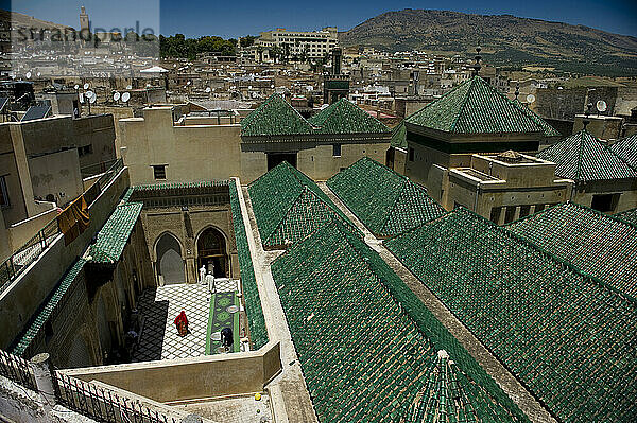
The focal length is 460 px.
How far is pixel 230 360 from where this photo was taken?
8398 millimetres

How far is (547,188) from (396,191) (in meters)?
4.84

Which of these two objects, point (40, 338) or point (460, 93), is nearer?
point (40, 338)

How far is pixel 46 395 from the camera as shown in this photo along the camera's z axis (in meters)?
6.80

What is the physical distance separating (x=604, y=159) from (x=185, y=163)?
670 inches

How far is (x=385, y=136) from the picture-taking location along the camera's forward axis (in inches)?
834

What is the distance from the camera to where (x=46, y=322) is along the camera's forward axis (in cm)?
1002

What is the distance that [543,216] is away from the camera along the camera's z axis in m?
13.6

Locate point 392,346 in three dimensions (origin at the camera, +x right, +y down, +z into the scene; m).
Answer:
(1.23, 2.25, 7.62)

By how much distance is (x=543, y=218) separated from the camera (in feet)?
44.3

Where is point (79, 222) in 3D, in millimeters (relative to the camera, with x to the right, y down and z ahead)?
(-6777, 301, 12914)

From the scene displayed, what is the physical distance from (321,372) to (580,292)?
5.28 meters

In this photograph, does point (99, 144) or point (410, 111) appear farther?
point (410, 111)

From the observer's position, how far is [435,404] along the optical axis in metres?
6.15

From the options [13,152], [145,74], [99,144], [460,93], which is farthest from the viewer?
[145,74]

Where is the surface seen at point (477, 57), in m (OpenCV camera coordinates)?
(5.85, -5.67, 16.81)

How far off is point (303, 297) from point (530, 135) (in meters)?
10.3

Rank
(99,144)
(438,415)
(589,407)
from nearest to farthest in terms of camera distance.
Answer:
(438,415) < (589,407) < (99,144)

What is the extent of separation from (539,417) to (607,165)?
13.2 m

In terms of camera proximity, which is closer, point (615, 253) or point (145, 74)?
point (615, 253)

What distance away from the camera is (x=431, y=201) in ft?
49.3

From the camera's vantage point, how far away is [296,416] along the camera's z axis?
293 inches

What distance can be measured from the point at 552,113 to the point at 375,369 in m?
32.8
